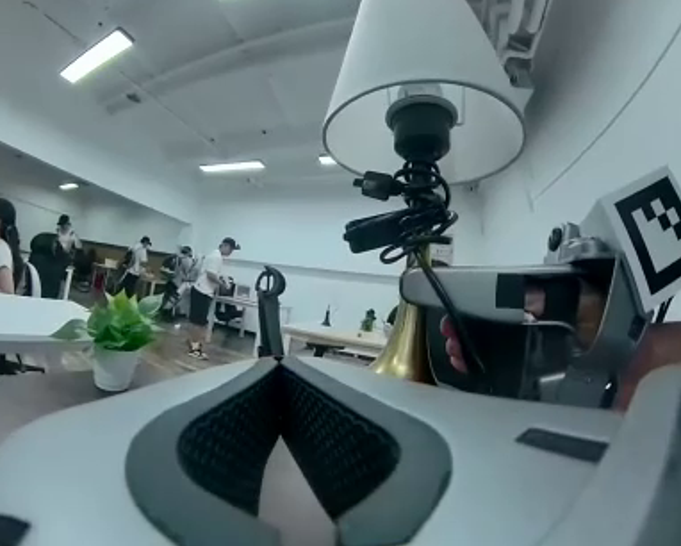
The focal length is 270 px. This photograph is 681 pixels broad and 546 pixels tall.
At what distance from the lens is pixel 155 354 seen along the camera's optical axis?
2636 millimetres

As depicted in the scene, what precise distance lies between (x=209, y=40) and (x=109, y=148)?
2.426 metres

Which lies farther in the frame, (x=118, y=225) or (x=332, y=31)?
(x=118, y=225)

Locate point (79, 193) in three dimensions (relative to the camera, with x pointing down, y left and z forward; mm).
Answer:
(-1665, 5837, 4085)

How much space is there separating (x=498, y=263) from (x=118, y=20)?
17.936ft

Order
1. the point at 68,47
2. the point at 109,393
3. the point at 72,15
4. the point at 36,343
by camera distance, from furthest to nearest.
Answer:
the point at 68,47 > the point at 72,15 > the point at 36,343 > the point at 109,393

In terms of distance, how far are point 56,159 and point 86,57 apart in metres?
1.799

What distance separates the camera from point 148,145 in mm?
3530

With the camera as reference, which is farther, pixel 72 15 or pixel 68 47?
pixel 68 47

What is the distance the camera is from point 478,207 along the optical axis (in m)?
4.417

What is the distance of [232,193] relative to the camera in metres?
4.977

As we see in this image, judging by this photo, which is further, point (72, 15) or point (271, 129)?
point (271, 129)

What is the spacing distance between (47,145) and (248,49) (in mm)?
2925

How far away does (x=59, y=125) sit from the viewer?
6.428ft

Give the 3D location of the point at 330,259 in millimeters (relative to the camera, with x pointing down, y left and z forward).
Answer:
(-227, 161, 4667)

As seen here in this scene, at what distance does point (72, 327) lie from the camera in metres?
0.381

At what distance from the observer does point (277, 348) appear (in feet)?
4.424

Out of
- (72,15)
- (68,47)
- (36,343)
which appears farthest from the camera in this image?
(68,47)

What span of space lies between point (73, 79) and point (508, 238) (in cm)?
522.5

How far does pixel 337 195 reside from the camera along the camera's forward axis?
15.495ft

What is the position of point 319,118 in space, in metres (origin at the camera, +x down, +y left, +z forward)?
(-2.155, 0.210, 3.411)

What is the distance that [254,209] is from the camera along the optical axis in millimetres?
4905

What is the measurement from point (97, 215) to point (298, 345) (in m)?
5.981
